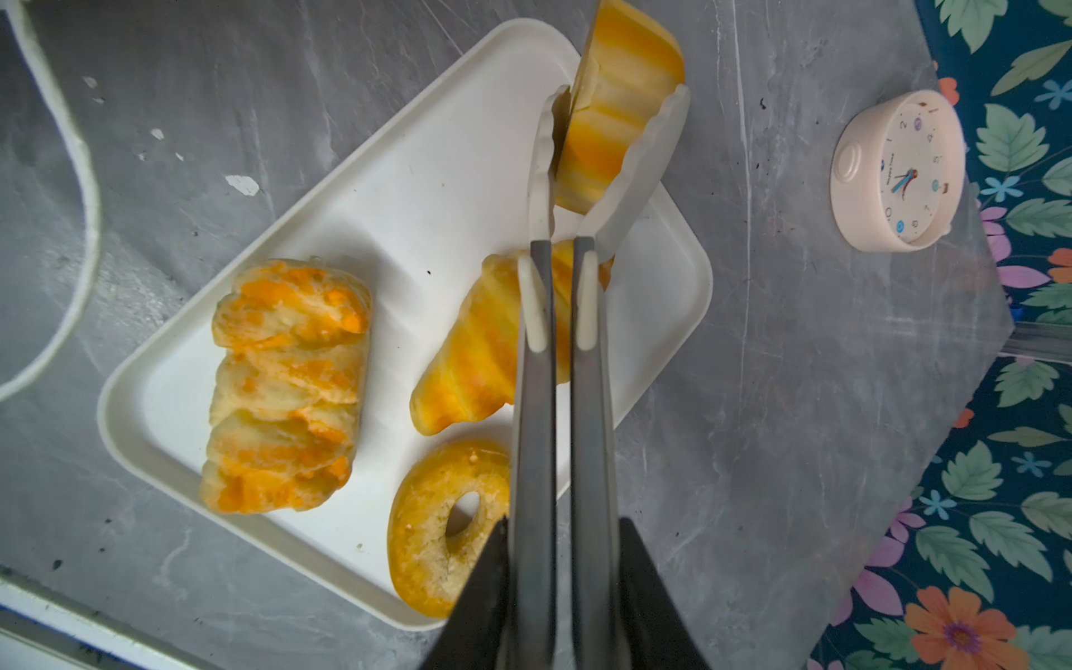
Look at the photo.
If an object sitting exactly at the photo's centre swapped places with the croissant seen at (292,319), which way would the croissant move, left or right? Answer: right
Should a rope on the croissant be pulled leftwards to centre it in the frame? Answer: no
